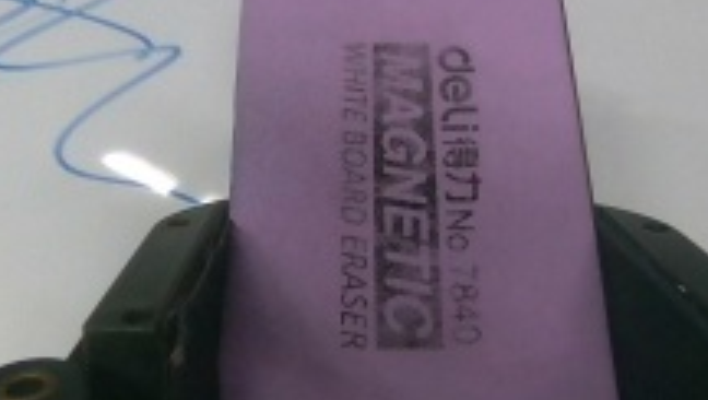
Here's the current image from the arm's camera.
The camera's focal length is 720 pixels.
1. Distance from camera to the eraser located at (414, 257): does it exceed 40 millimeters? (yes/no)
Yes.
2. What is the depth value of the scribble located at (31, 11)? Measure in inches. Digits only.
8.0
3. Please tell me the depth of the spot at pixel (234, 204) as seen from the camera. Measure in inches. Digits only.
3.7
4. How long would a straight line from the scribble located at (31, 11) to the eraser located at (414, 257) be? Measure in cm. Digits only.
16.5
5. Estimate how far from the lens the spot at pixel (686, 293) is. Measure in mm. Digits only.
75
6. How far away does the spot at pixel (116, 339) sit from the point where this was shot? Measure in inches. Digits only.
2.6
